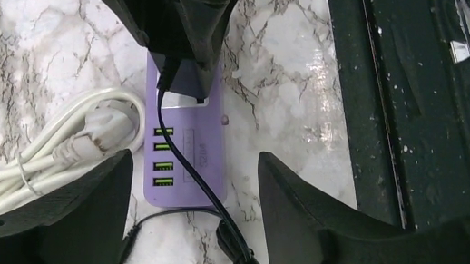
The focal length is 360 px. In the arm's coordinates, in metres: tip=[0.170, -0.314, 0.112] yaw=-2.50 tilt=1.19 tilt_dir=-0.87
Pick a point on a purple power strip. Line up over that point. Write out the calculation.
Purple power strip: at (196, 122)
Spot straight below the gripper: (215, 180)
Gap right in the picture ≈ -0.012 m
Gap up in the picture ≈ 0.035 m
Picture right, in the arm's axes = (cos(yaw), sin(yaw)) = (cos(-2.50), sin(-2.50)) = (-0.801, -0.598)
Picture up, in the arm's axes = (-sin(yaw), cos(yaw)) = (0.598, -0.801)
Move = gap right * picture right + gap up * picture up = -0.012 * (-0.801, -0.598) + 0.035 * (0.598, -0.801) = (0.031, -0.021) m
Target = tip + move = (0.170, -0.314) + (0.031, -0.021) = (0.201, -0.335) m
Length of the move = sqrt(0.031^2 + (-0.021)^2) = 0.037 m
Already lined up (within 0.02 m)? 0.037 >= 0.02, so no
